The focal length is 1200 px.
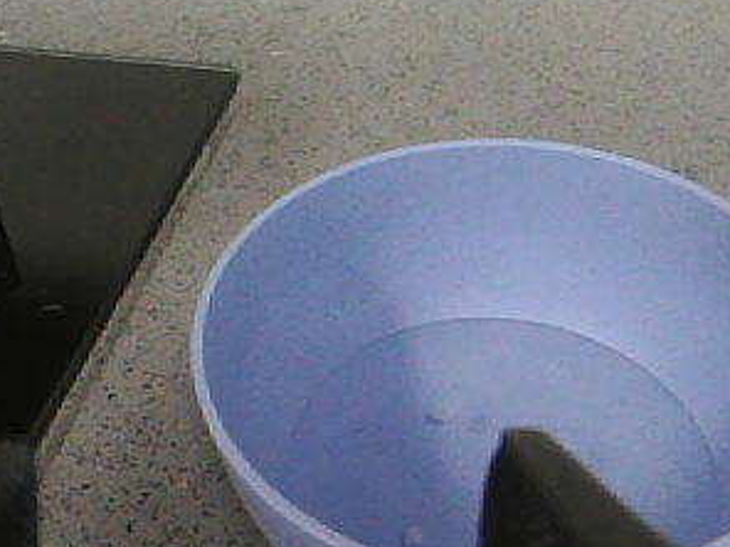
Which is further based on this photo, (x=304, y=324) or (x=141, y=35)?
(x=141, y=35)

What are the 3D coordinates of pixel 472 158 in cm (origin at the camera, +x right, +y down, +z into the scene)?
(3.0, -3.3, 34.5)

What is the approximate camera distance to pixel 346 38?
20.73 inches

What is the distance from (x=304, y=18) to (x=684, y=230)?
26.1 centimetres

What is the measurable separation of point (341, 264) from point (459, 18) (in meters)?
0.221

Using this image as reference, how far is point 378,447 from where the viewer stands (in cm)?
33.9

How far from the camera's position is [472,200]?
352 millimetres

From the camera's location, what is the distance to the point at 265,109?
48.8 centimetres

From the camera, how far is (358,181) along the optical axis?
13.36 inches

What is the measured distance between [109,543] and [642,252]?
0.167m

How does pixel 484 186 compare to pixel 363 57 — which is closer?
pixel 484 186

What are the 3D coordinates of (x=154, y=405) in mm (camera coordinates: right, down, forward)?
(-65, 40, 370)

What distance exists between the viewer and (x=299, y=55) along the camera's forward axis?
51.9 cm

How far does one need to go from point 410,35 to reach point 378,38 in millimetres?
14

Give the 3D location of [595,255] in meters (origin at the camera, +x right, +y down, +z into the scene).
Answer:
(0.065, -0.006, 0.351)

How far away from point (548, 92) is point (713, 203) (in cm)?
17.6

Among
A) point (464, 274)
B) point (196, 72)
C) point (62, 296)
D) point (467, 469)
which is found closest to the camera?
point (467, 469)

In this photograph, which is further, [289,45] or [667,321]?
[289,45]

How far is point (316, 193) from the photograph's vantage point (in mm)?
332

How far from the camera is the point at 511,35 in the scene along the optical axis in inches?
20.43

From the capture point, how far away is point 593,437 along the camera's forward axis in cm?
34.0

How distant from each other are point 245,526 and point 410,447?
0.165ft

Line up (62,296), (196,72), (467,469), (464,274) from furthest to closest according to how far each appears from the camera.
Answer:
(196,72) → (62,296) → (464,274) → (467,469)
